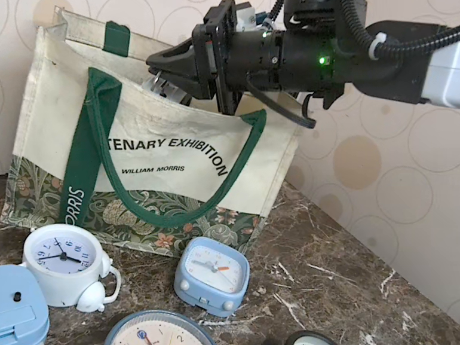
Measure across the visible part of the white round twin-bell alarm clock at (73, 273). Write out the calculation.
True span: about 11.3 cm
Edges: (42, 226), (98, 311)
Span in the image = sqrt((98 - 42)^2 + (311 - 226)^2) = 102 px
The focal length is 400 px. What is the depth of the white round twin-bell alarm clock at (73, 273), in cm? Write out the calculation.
Depth = focal length * true span / span in the image = 400 * 11.3 / 102 = 44.3 cm
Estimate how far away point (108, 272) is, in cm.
49.8
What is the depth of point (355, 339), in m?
0.550
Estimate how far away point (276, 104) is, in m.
0.422
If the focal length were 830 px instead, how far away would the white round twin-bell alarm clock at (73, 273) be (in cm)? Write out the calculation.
Depth = focal length * true span / span in the image = 830 * 11.3 / 102 = 92.0 cm
